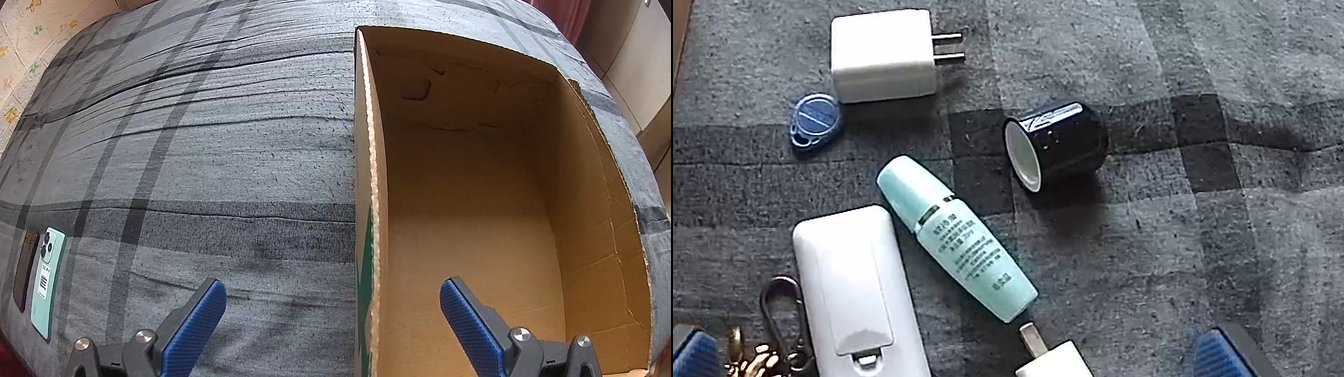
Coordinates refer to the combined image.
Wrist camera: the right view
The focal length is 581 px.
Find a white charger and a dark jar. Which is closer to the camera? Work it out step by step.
White charger: pixel (883, 54), depth ≈ 27.5 cm
Dark jar: pixel (1056, 147), depth ≈ 24.9 cm
Depths: 24.9 < 27.5
Closer: dark jar
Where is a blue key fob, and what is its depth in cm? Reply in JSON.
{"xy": [813, 116], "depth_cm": 28.1}
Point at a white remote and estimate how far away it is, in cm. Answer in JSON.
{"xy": [874, 360], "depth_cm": 22.5}
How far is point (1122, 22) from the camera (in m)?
0.31
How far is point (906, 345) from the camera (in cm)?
23.1
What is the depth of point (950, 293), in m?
0.25
